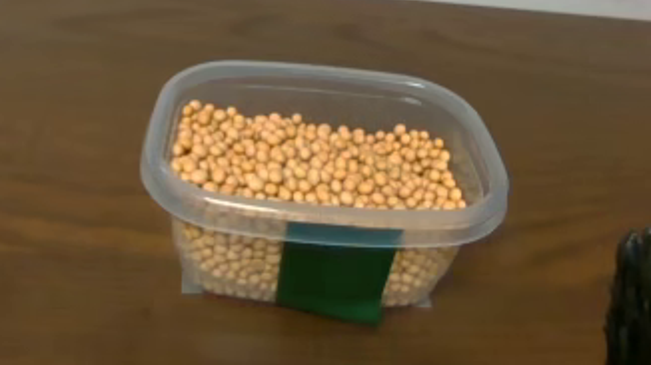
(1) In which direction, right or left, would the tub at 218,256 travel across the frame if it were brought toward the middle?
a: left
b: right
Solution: b
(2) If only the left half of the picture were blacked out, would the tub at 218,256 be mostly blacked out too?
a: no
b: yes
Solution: b
